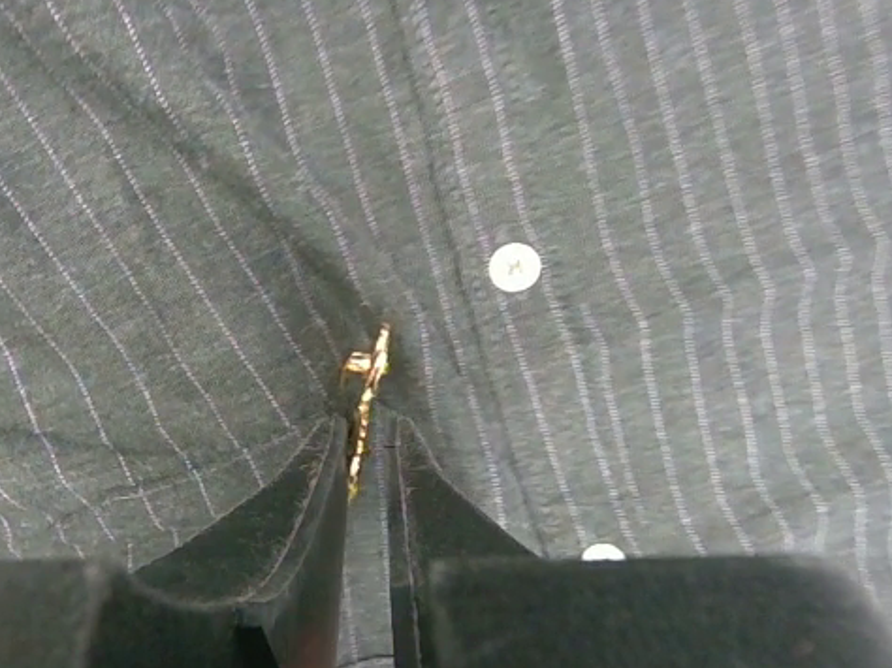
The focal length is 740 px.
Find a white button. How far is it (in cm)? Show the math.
Position in the image: (514, 268)
Opposite edges: (490, 268), (541, 268)
Apparent size = 541 - 490 = 51 px
Physical size: about 1.3 cm
Distance = focal length * physical size / apparent size = 740 * 1.3 / 51 = 18.9 cm
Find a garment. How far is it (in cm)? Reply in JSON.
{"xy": [138, 140], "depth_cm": 16.1}
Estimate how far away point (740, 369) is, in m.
0.197
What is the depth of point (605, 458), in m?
0.196
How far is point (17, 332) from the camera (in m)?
0.165
